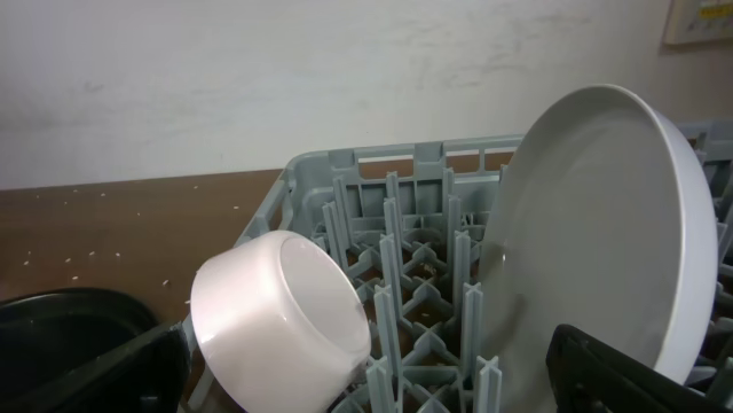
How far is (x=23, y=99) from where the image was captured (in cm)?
65.4

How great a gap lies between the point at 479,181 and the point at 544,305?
20.4 cm

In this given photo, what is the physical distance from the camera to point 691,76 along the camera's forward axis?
52.7cm

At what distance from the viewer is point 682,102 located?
545 millimetres

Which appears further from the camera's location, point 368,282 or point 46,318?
point 46,318

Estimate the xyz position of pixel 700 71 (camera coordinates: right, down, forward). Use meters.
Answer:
(0.479, -0.190, 0.524)

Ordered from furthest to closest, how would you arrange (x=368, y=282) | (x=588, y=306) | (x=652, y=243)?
(x=368, y=282) > (x=588, y=306) > (x=652, y=243)

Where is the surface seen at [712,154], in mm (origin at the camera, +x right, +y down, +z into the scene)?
(358, -53, 377)

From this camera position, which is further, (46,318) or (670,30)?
(670,30)

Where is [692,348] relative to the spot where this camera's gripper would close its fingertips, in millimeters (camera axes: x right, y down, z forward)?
(108, 12, 26)

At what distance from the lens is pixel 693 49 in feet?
1.679

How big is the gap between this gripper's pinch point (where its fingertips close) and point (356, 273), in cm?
28.3

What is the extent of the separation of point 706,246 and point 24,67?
2.912ft

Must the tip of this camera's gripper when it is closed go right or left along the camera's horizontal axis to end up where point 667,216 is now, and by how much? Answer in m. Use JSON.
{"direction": "right", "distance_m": 0.110}

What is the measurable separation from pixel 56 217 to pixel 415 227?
59.8cm

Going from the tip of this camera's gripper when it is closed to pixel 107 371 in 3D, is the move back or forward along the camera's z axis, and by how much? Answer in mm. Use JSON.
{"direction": "back", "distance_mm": 28}

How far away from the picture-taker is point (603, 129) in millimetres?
192

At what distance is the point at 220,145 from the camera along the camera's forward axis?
658 millimetres

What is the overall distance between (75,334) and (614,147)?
0.466 metres

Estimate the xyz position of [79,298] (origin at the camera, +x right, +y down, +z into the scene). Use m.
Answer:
(-0.296, 0.097, 0.383)

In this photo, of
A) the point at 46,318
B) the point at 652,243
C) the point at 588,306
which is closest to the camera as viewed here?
the point at 652,243

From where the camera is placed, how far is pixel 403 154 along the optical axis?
0.415 m

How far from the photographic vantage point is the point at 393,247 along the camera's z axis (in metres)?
0.276

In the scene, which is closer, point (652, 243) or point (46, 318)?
point (652, 243)

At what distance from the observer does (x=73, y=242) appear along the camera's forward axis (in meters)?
0.526

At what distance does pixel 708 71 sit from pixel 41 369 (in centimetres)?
86.4

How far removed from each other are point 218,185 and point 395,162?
1.170ft
